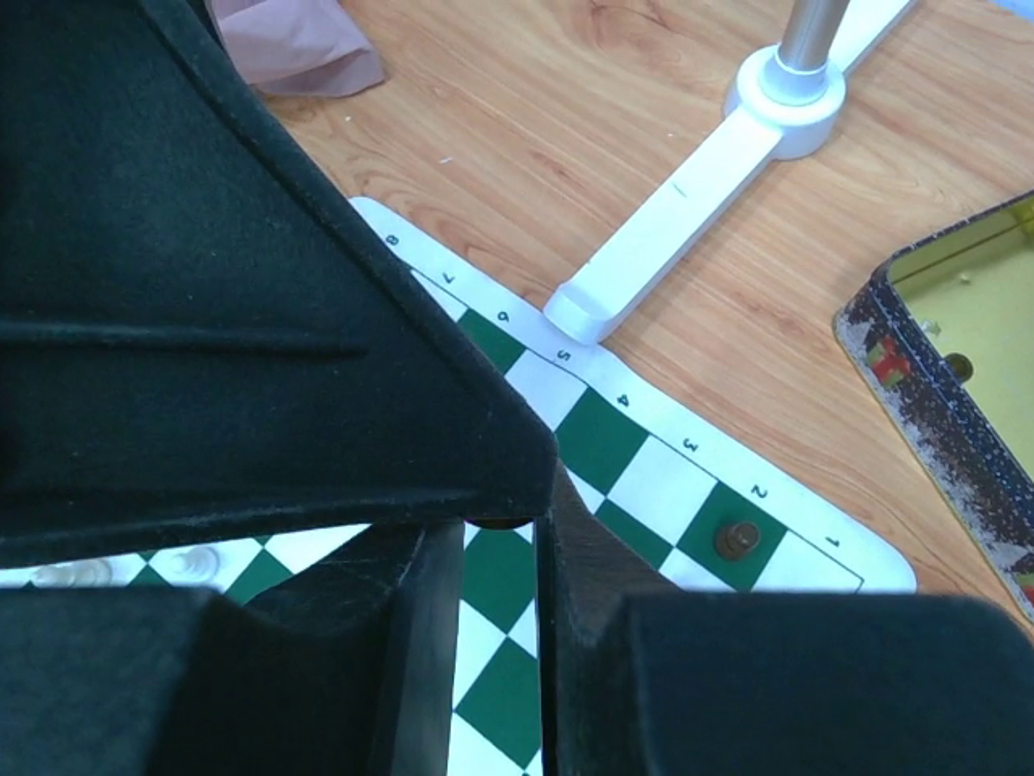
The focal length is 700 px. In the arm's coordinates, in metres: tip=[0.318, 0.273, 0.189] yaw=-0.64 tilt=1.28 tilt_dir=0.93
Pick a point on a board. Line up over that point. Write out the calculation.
Board: pixel (669, 480)
Going straight down, the gripper lands at: (515, 581)
Gap right in the image ≈ 0.070 m
Gap up in the image ≈ 0.045 m
Image right, in the arm's axes = (cos(yaw), sin(yaw)) = (cos(-0.64), sin(-0.64)) = (0.802, -0.597)
Image up, in the arm's axes = (-sin(yaw), cos(yaw)) = (0.597, 0.802)
Move = gap right × image right + gap up × image up = 0.070 × (0.802, -0.597) + 0.045 × (0.597, 0.802) = (0.083, -0.006) m
New position = tip + move = (0.318, 0.273) + (0.083, -0.006) = (0.401, 0.267) m
Length of the move = √(0.083² + (-0.006)²) = 0.083 m
Already lined up (within 0.02 m)? 0.083 ≥ 0.02, so no
